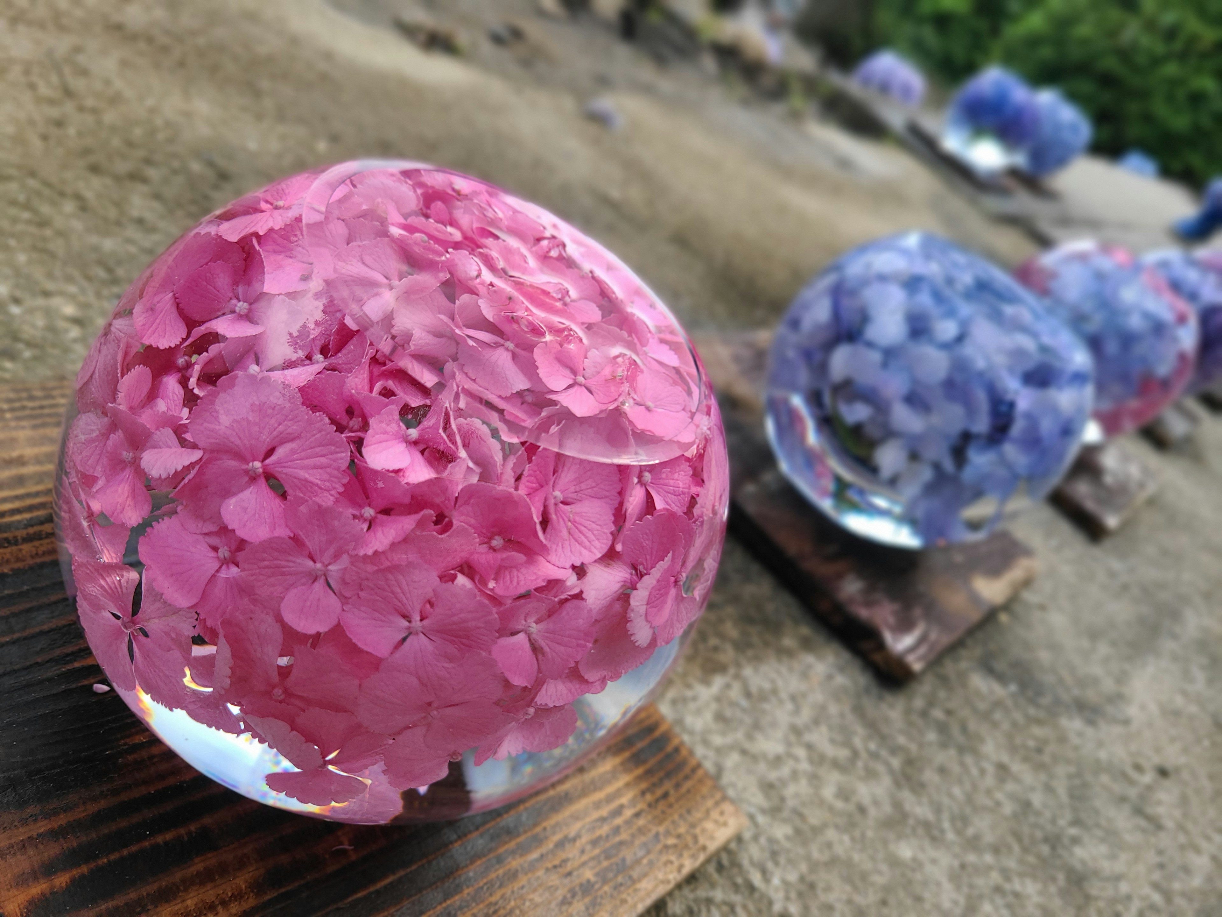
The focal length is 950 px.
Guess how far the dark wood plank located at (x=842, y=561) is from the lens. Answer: 0.475 metres.
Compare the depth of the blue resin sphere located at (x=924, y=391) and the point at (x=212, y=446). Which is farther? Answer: The blue resin sphere located at (x=924, y=391).
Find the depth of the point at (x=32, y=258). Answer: 0.427 metres.
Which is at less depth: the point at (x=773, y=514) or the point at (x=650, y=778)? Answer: The point at (x=650, y=778).
